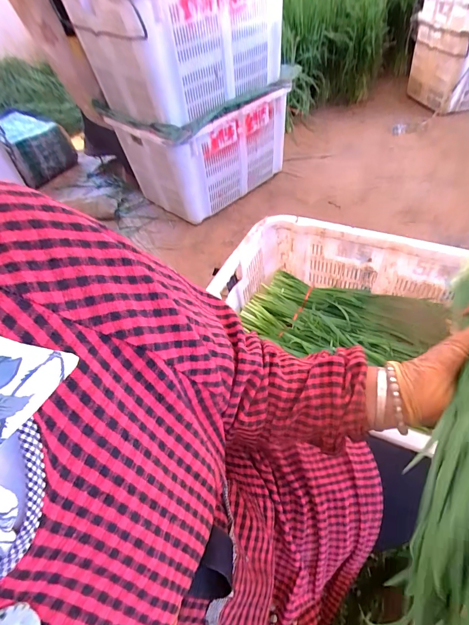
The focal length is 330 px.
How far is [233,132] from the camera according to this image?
1450mm

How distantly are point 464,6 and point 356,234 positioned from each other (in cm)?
182.8

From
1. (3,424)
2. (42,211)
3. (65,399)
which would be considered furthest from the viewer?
(42,211)

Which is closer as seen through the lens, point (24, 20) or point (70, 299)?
point (70, 299)

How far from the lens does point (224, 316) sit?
0.349 m

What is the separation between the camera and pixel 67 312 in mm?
186

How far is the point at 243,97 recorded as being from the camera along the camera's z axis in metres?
1.451

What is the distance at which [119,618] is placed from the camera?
0.562 feet

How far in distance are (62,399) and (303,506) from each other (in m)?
0.351

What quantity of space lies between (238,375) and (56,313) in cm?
16.9

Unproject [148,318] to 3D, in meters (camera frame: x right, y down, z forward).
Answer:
(-0.054, 0.006, 0.215)

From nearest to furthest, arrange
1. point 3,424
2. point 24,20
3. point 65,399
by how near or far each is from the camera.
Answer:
point 3,424, point 65,399, point 24,20

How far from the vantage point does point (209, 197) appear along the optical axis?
1.566 meters

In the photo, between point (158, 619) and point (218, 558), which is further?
point (218, 558)

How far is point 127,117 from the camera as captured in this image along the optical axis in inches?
56.73

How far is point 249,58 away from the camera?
135.9 cm

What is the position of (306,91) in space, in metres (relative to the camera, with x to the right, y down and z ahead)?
(0.427, -1.222, 2.027)

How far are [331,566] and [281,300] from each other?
23.93 inches

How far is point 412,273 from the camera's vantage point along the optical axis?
79.5cm

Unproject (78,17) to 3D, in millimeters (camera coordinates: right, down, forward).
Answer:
(-500, -941, 1268)

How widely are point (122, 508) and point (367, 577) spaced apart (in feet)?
2.101

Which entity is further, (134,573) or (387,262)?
(387,262)

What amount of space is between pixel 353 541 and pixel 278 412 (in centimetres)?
24.9
